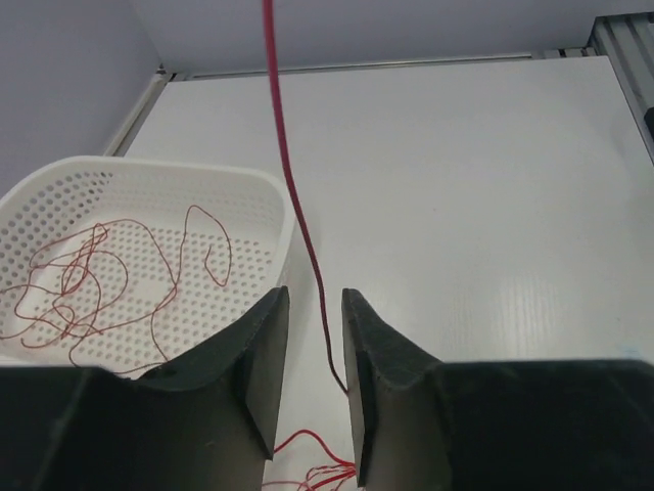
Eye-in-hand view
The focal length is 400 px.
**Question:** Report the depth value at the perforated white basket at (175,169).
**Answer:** The camera is 0.440 m from the perforated white basket at (175,169).

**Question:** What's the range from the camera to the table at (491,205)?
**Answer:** 0.451 m.

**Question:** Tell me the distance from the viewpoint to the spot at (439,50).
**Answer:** It's 0.658 m away.

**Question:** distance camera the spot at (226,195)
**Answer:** It's about 0.446 m away.

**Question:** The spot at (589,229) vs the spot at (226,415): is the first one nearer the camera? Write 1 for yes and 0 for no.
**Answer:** 0

